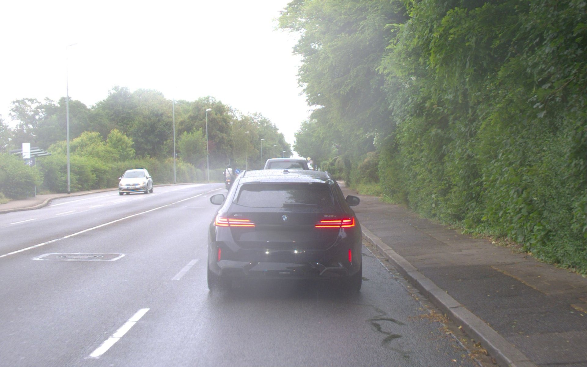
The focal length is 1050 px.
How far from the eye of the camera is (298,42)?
5651 cm

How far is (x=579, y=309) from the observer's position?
10.5m

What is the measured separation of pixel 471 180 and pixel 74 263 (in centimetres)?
888

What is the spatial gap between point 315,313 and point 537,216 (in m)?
5.46

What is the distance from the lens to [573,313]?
10095 mm

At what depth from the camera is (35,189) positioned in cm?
5741

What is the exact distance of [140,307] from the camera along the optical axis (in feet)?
37.3

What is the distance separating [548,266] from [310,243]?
461cm

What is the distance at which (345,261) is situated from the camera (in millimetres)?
11689

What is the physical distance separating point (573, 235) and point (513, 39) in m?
2.75

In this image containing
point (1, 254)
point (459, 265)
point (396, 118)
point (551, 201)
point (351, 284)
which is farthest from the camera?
point (396, 118)

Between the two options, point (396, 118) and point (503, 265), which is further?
point (396, 118)

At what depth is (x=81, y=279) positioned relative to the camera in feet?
47.6

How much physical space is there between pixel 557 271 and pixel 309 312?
4201 mm

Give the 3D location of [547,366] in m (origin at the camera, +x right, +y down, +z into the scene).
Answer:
(1.90, 1.38, 7.78)

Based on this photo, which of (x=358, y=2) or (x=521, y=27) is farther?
(x=358, y=2)

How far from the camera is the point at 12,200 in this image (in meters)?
49.9

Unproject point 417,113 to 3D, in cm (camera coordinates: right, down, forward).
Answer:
(337, -177, 2793)

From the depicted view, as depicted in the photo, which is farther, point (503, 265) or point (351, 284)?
point (503, 265)

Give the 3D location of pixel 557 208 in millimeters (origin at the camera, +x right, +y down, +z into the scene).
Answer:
(3597, 390, 14171)

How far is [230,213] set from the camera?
38.1ft

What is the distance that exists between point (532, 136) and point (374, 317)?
16.6ft

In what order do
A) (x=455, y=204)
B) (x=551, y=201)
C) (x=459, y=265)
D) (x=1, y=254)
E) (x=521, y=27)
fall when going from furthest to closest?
(x=455, y=204)
(x=1, y=254)
(x=459, y=265)
(x=551, y=201)
(x=521, y=27)
